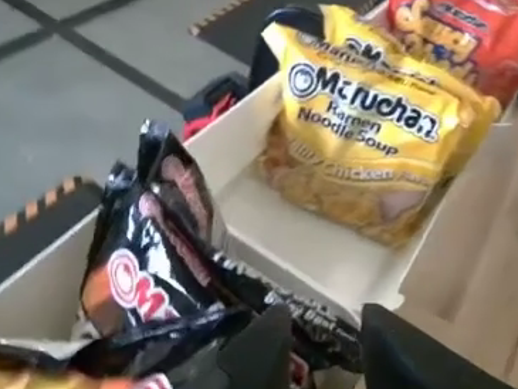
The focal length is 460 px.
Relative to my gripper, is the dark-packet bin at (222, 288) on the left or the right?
left
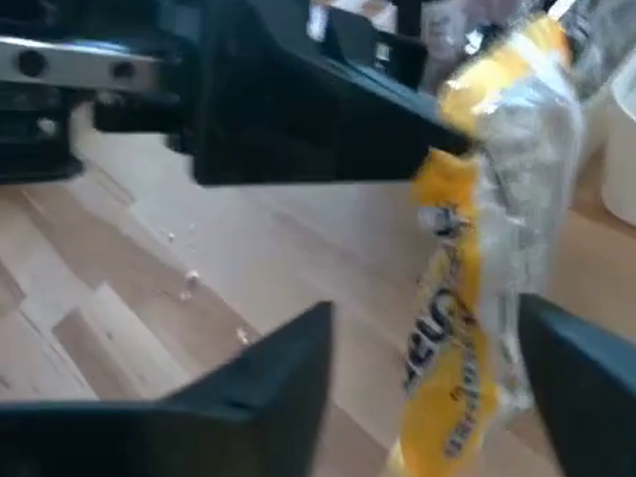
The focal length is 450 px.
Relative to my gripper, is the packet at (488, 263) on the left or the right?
right
